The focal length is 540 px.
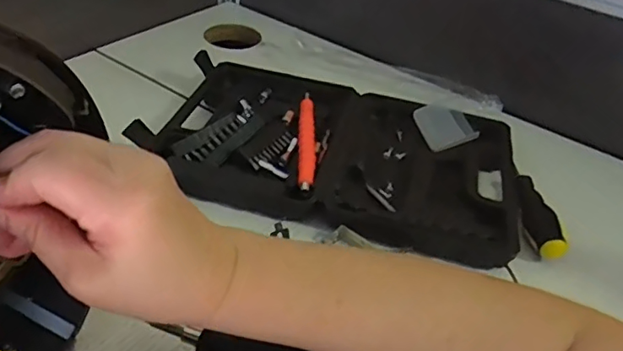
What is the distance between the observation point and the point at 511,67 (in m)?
0.725

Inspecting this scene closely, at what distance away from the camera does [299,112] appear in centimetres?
59.3

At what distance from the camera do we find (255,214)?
479mm

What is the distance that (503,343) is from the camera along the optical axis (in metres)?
0.282

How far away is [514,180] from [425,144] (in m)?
0.104

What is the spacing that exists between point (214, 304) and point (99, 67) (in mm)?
503

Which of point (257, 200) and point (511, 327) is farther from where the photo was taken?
point (257, 200)

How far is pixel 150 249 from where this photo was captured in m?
0.223

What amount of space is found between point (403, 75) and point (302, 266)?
18.37 inches

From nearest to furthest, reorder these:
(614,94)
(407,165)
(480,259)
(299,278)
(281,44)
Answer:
(299,278), (480,259), (407,165), (614,94), (281,44)

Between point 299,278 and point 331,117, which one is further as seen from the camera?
point 331,117

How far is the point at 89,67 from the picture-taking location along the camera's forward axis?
0.660 meters

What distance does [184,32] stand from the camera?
751mm

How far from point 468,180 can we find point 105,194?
382mm

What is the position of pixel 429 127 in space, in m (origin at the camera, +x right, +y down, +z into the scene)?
(0.127, -0.051, 0.582)

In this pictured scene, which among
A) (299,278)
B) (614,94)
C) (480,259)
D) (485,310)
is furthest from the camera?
(614,94)

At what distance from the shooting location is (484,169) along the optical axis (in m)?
0.548

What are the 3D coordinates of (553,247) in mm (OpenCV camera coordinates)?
(206, 61, 460)

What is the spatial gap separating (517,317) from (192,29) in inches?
24.07

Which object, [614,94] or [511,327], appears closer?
[511,327]

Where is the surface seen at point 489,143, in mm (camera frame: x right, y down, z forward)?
(185, -34, 563)

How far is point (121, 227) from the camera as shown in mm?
212

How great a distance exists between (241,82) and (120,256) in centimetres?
44.2
